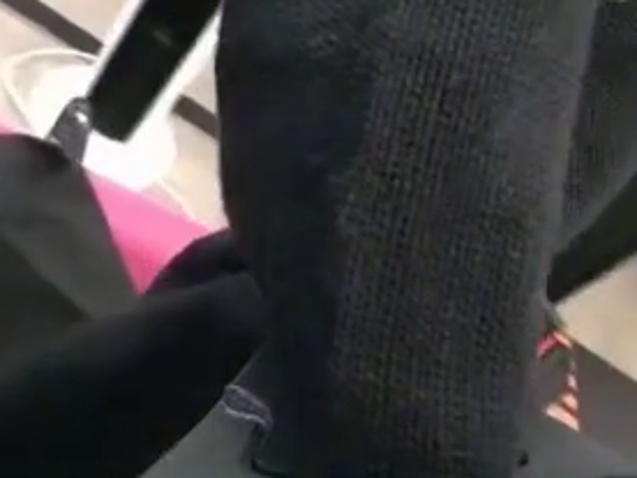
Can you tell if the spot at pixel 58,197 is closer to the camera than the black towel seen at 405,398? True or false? false
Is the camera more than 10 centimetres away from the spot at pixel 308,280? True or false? false
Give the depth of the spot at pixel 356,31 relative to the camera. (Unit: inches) Depth: 2.8 inches.
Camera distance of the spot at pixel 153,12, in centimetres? I'd say 130.4 centimetres.
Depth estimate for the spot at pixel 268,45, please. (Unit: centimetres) Its depth is about 7.7 centimetres.
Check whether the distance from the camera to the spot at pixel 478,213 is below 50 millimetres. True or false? false
